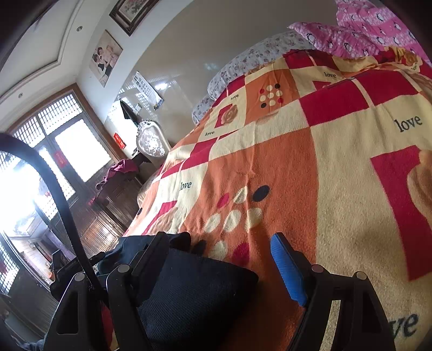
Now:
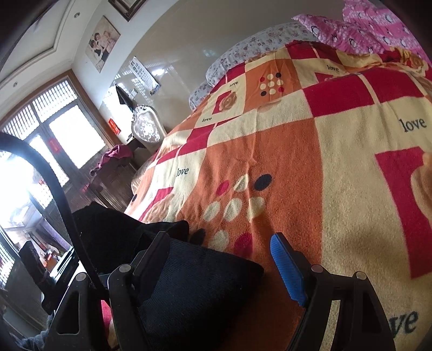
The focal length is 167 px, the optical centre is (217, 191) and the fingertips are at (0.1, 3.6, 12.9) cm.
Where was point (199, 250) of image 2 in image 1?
[199, 259]
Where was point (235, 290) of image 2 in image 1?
[231, 296]
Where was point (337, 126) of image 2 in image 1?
[333, 133]
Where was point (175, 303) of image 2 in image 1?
[174, 309]
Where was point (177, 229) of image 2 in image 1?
[180, 240]
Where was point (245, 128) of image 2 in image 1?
[244, 142]
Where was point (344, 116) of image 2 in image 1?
[339, 123]
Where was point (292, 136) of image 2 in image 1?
[289, 147]
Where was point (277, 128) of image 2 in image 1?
[275, 139]
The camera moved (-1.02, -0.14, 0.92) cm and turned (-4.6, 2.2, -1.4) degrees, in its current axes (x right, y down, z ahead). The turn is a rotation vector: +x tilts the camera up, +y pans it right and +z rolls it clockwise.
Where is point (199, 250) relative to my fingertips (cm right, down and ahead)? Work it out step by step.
Same point in image 1: (199, 259)
Lens distortion: small
Corrected for the turn = (199, 259) rotated by (4.6, -2.2, 1.4) degrees = (192, 244)
Shift in x = 192 - 199 = -7 px, too small to triangulate
Depth by eye: about 15.5 cm
Right of the camera: about -1.7 cm
Down from the camera: about 5.7 cm
Offset = (right, down, depth) - fingertips = (-1.7, 5.7, 15.5) - (0.1, 3.6, 12.9) = (-1.8, 2.1, 2.6) cm
If I closed now, would that point be between the fingertips? no
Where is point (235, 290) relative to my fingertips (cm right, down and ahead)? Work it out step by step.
Same point in image 1: (231, 296)
Lens distortion: too large to triangulate
Depth by eye: about 11.3 cm
Right of the camera: about 1.4 cm
Down from the camera: about 7.7 cm
Offset = (right, down, depth) - fingertips = (1.4, 7.7, 11.3) - (0.1, 3.6, 12.9) = (1.3, 4.1, -1.6) cm
If I closed now, would that point be between the fingertips? no
